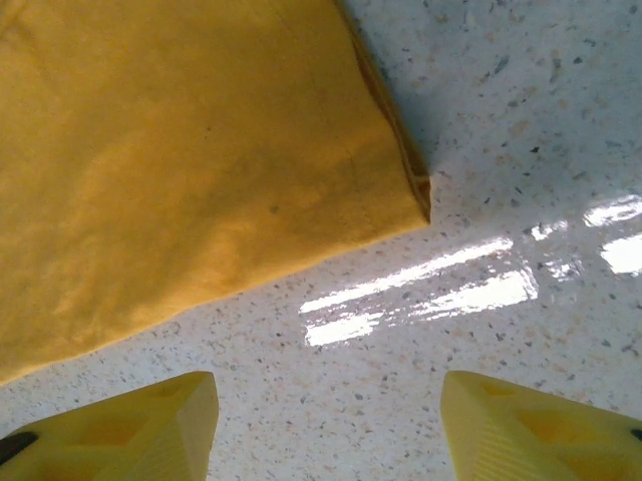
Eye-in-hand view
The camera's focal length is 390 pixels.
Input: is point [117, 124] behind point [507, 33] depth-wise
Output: yep
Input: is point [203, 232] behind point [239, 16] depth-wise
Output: yep
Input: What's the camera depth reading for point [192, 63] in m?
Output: roughly 0.120 m
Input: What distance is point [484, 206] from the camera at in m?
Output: roughly 0.115 m
